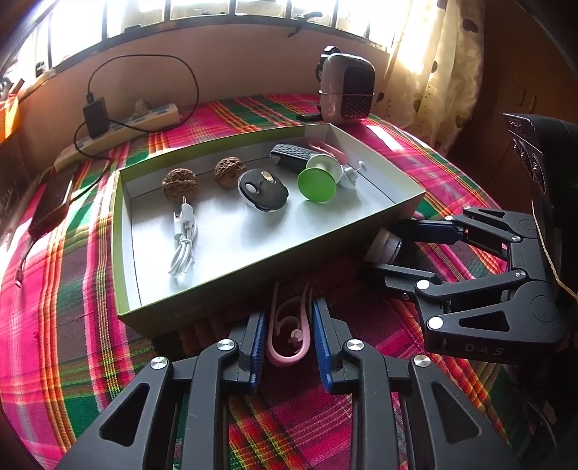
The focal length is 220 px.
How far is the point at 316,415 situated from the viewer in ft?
0.299

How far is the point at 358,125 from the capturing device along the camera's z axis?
1.200 ft

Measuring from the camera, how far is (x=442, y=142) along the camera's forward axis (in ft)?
2.104

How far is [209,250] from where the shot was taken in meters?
0.149

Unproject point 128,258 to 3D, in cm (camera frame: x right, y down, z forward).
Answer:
(-10.9, 0.9, 12.2)

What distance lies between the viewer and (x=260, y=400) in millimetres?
95

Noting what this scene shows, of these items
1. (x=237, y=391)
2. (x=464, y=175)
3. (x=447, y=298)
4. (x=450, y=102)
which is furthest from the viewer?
(x=450, y=102)

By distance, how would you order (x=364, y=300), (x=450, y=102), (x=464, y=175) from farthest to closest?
(x=450, y=102), (x=464, y=175), (x=364, y=300)

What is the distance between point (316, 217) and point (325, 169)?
48 millimetres

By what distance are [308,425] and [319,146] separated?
0.255 m

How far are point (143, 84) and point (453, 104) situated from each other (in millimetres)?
957

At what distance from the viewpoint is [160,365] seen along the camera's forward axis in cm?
6.1

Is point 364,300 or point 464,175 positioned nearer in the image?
point 364,300

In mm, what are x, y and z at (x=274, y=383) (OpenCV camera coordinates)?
(-8, 73, 102)

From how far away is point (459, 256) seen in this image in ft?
0.570

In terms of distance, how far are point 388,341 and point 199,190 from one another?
19.4 cm

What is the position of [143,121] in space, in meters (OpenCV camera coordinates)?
(-0.241, -0.207, 0.269)

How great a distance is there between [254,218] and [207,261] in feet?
0.169

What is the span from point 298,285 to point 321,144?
0.175 m

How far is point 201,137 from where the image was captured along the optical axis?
0.271 metres

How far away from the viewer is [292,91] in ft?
1.583

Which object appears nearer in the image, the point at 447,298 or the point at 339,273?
the point at 447,298

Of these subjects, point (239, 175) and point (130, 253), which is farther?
point (239, 175)
